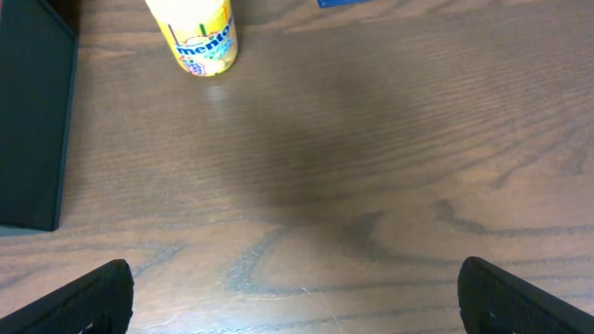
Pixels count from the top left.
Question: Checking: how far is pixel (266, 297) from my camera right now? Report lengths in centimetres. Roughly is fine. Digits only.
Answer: 25

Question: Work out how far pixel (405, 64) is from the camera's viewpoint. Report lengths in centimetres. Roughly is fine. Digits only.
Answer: 31

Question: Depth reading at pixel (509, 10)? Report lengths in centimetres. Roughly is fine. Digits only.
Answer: 33

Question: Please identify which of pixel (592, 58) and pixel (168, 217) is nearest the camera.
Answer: pixel (168, 217)

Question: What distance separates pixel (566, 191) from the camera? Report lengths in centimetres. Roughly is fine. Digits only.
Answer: 28

